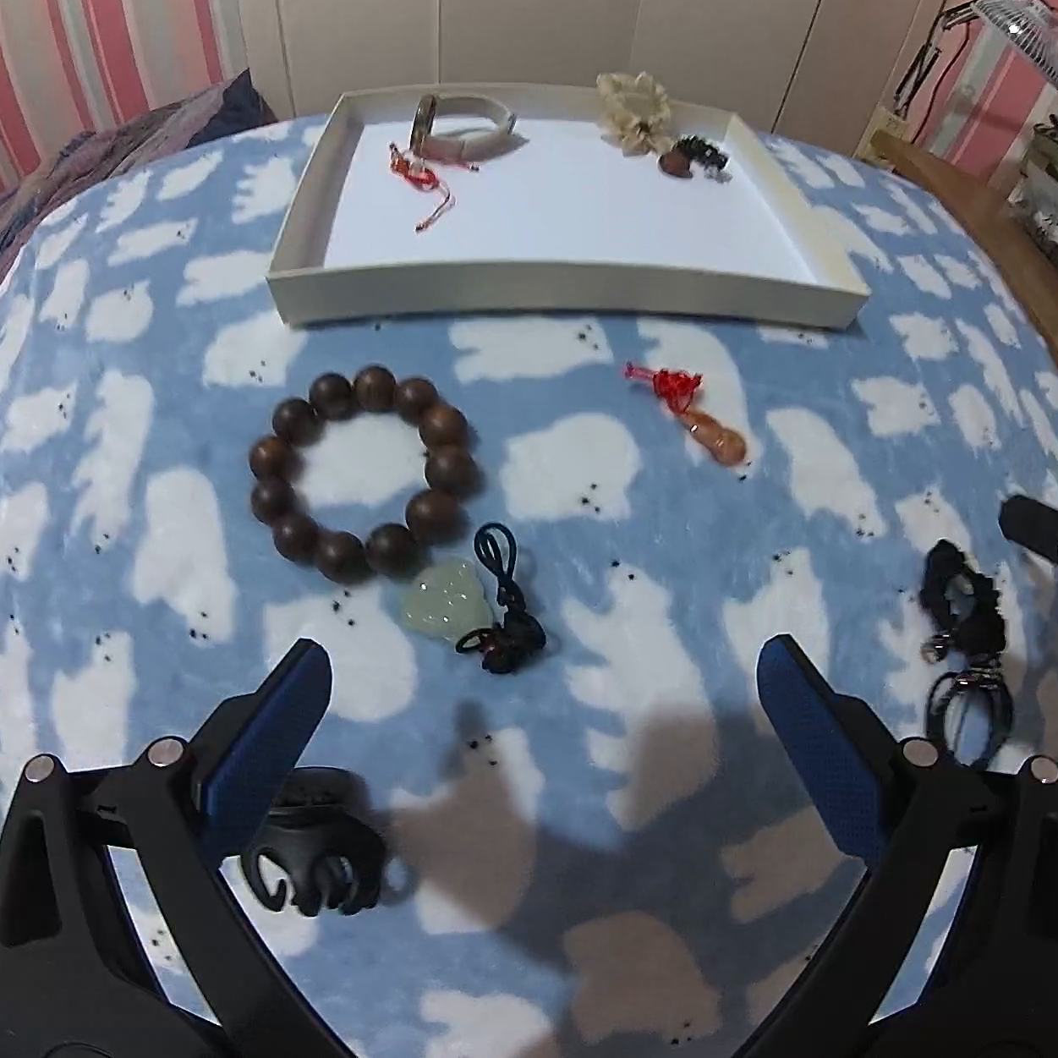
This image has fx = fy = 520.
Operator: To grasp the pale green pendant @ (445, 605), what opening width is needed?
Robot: 3.3 cm, roughly.
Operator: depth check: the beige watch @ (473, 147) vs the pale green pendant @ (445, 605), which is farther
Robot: The farther one is the beige watch.
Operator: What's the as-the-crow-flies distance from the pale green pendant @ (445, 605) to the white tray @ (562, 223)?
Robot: Roughly 23.5 cm in a straight line.
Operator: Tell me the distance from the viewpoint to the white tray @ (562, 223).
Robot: Close to 28.6 cm.
